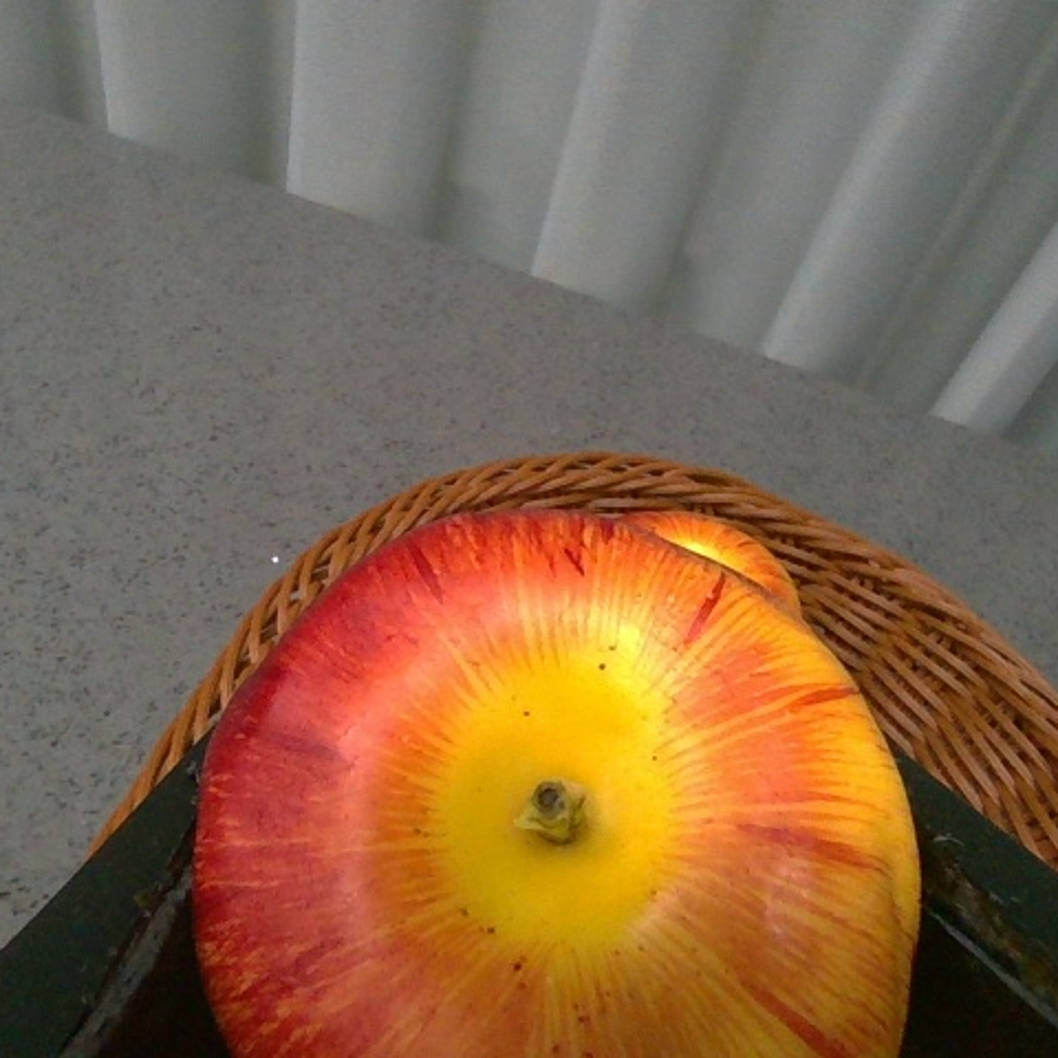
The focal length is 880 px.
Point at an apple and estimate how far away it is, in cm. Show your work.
Pixel: (552, 794)
Opposite edges: (201, 784), (900, 784)
Span in the image = 900 - 201 = 699 px
Actual span: about 5.5 cm
Depth = focal length * actual span / span in the image = 880 * 5.5 / 699 = 6.9 cm
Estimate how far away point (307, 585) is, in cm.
23.8
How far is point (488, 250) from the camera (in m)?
0.57
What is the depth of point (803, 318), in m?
0.49
